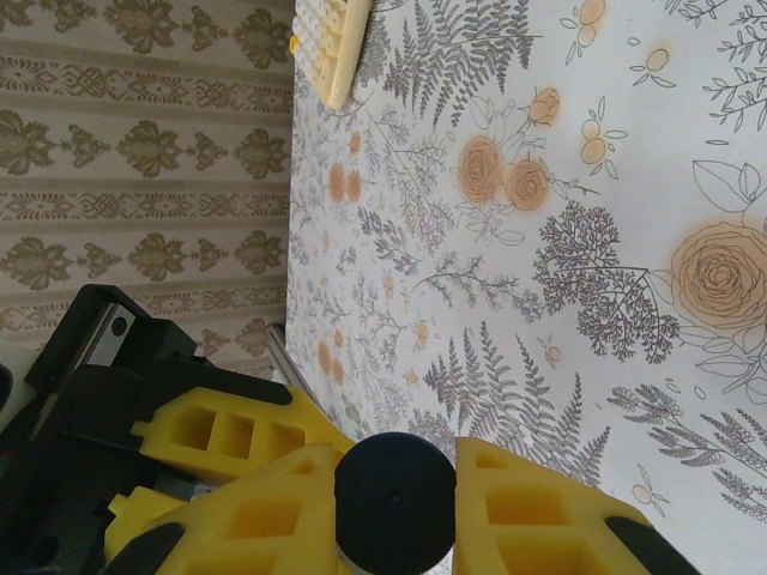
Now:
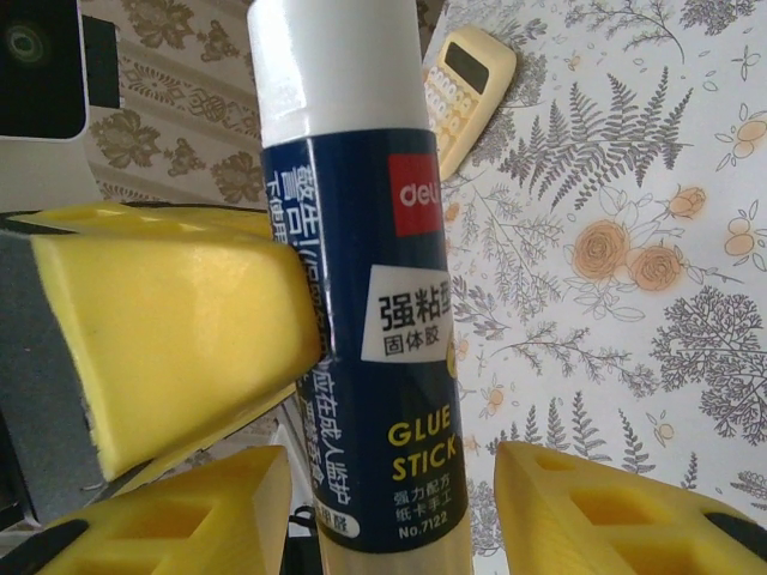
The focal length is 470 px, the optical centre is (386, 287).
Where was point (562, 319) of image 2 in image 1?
[460, 248]
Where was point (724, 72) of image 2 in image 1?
out of view
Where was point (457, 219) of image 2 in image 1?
[360, 150]
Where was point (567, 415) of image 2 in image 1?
[478, 344]
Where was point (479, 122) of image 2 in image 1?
[355, 35]
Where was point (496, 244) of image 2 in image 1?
[396, 174]
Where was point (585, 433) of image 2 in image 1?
[493, 360]
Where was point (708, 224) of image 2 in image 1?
[565, 130]
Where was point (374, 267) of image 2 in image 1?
out of view
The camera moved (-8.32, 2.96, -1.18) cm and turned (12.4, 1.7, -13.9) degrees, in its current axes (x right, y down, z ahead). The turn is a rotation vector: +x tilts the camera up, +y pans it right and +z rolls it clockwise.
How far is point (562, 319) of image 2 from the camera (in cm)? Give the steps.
Same point in image 1: (460, 248)
Lens distortion: small
With the camera's turn undone = (460, 248) rotated by (-12.4, -1.7, 13.9) degrees = (441, 367)
Parallax in x = 441 - 562 = -121 px
Pixels from centre = 441 - 386 = 55 px
Depth = (focal length · move right - pixels from centre · move ahead) / parallax = (470 · (-8.32) - 55 · (-1.18)) / (-121) = (-3910.4 - (-64.9)) / (-121) = -3845.5 / (-121) = 31.8 cm
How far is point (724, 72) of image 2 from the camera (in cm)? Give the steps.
Same point in image 1: out of view, so can't triangulate
Depth ≈ 25.9 cm
